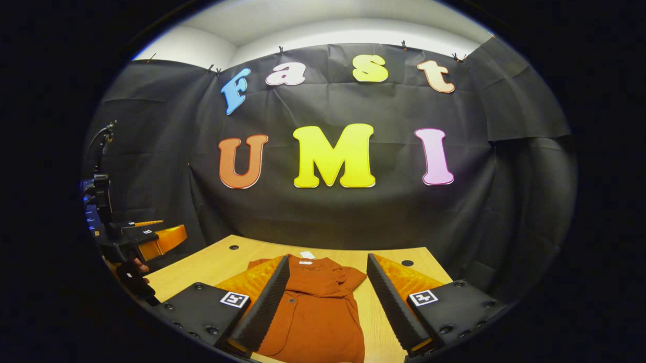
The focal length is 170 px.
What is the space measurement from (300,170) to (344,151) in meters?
0.23

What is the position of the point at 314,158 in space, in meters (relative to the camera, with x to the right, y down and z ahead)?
(-0.041, -0.125, 0.780)

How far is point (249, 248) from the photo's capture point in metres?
0.74

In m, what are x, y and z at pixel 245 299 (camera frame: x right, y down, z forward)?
(-0.046, 0.078, 0.066)

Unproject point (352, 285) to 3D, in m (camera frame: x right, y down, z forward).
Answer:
(0.096, 0.393, 0.453)

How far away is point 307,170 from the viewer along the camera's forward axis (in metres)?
0.79

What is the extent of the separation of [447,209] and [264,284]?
88.6cm

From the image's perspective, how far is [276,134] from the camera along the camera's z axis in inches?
31.82

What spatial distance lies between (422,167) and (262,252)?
35.36 inches

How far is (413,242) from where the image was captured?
70.6 cm

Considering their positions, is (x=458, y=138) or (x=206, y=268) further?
(x=458, y=138)

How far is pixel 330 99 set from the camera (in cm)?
78.0

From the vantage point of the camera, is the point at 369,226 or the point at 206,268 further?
the point at 369,226

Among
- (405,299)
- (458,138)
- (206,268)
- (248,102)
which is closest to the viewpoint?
(405,299)

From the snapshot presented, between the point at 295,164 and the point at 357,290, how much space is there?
0.67 meters

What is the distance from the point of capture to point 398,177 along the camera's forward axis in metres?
0.71

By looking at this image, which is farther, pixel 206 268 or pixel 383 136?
pixel 383 136

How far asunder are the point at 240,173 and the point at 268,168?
6.75 inches

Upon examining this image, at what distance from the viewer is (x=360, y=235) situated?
75.3cm

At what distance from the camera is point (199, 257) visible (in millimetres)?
554

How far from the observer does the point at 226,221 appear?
0.88m

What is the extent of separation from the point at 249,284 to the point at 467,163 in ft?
3.26

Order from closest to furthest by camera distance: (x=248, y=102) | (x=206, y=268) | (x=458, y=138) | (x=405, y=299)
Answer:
1. (x=405, y=299)
2. (x=206, y=268)
3. (x=458, y=138)
4. (x=248, y=102)
